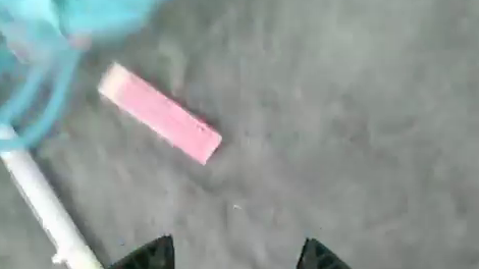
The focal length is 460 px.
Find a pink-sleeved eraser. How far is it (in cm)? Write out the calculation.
Position in the image: (122, 88)
Edge pixels: (105, 75), (213, 151)
Size in pixels = √((213 − 105)² + (151 − 75)²) = 132 px
Real size ≈ 6.0 cm
Distance = focal length × real size / size in pixels = 460 × 6.0 / 132 = 20.9 cm
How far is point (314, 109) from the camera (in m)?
0.224
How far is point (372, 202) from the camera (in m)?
0.232
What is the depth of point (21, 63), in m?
0.213
